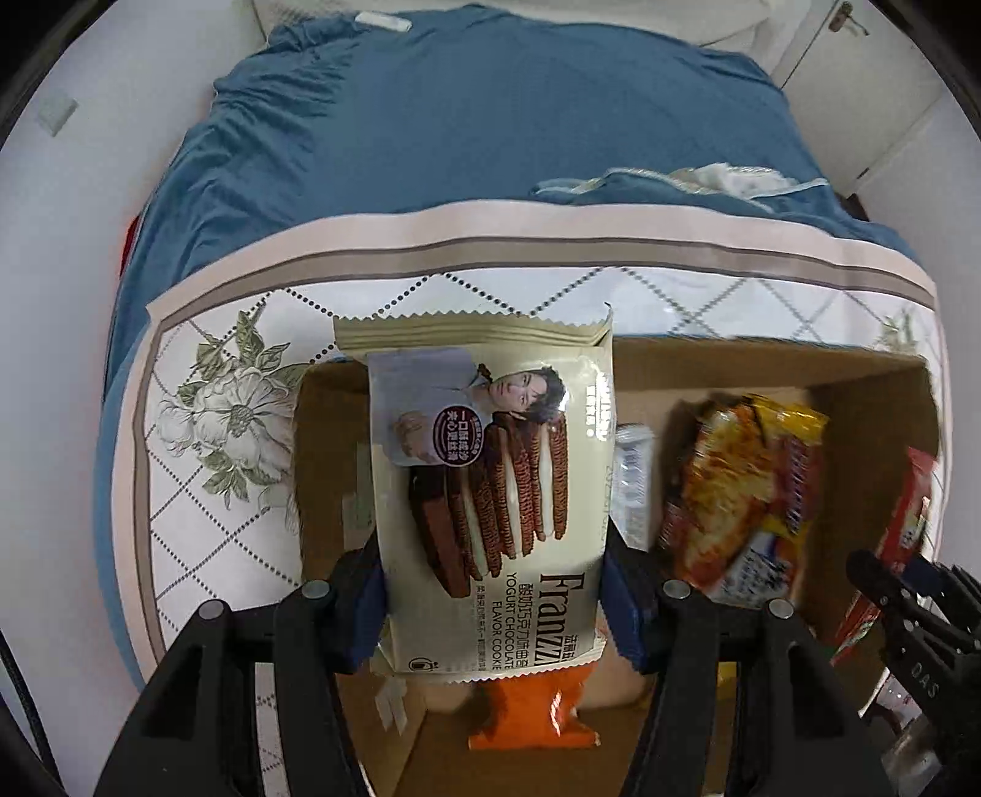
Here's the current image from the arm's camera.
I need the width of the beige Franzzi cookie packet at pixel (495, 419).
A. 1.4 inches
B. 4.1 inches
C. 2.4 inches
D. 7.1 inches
C. 2.4 inches
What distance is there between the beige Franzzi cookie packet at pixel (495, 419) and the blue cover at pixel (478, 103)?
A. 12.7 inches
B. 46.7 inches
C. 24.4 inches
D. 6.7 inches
C. 24.4 inches
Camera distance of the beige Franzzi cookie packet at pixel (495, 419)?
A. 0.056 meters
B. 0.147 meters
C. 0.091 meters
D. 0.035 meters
C. 0.091 meters
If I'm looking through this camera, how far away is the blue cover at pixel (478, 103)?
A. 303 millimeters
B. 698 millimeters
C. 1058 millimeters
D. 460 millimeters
D. 460 millimeters
